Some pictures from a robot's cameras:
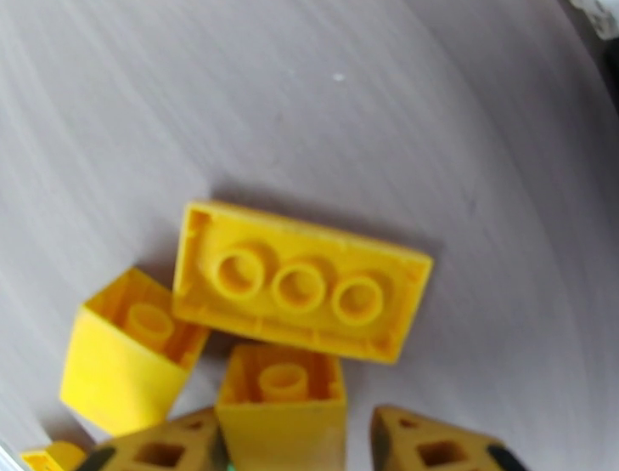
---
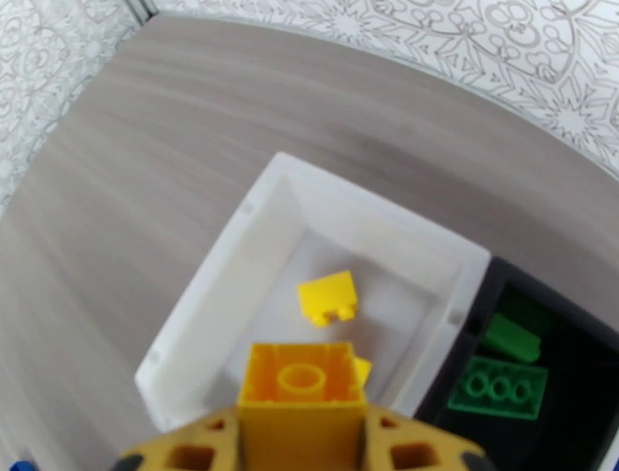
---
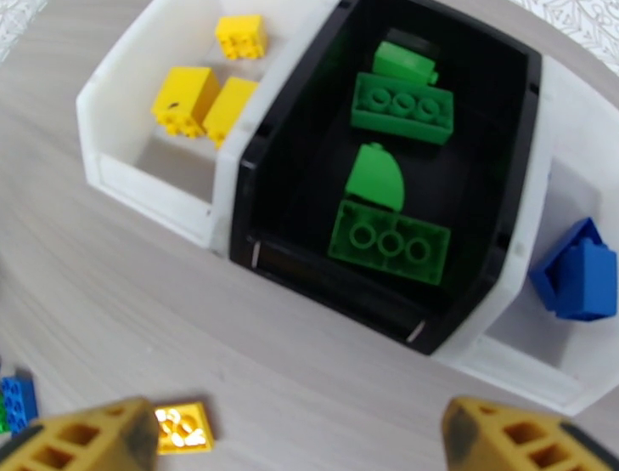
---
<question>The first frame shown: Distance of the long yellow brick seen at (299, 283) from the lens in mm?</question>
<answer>Close to 92 mm.</answer>
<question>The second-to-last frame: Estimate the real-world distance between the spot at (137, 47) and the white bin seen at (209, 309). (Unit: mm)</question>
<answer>Around 400 mm.</answer>
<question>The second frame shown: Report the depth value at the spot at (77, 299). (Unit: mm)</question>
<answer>Looks like 267 mm.</answer>
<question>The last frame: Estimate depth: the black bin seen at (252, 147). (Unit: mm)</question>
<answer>Around 148 mm.</answer>
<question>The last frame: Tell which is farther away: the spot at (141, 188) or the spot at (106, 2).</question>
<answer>That's the spot at (106, 2).</answer>
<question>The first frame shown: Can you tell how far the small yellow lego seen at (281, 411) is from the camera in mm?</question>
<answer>Roughly 75 mm from the viewpoint.</answer>
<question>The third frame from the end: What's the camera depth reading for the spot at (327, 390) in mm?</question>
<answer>84 mm.</answer>
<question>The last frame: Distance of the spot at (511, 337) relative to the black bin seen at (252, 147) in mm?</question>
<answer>It's about 191 mm.</answer>
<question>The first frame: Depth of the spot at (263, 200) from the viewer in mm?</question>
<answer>97 mm.</answer>
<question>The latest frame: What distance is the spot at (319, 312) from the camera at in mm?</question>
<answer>Around 210 mm.</answer>
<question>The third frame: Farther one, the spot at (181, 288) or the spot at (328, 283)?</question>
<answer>The spot at (181, 288), it's more distant.</answer>
